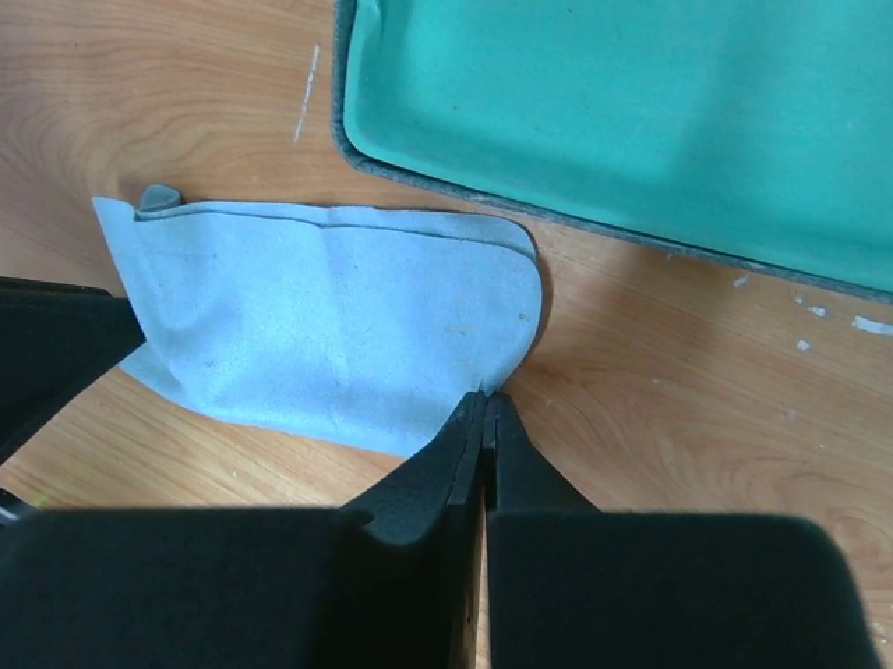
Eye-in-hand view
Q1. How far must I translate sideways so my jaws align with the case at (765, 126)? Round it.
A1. right 5 centimetres

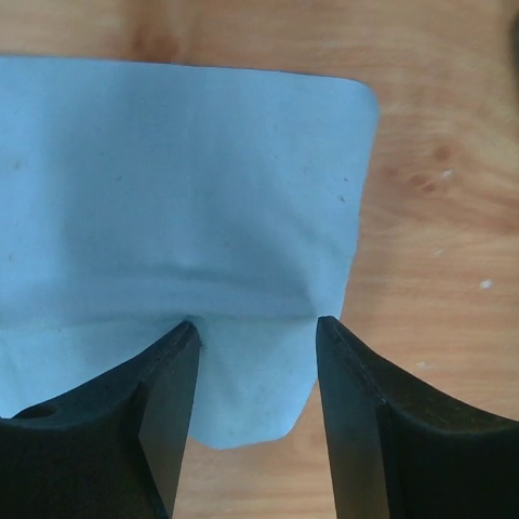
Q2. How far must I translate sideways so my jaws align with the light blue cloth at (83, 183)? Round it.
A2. left 4 centimetres

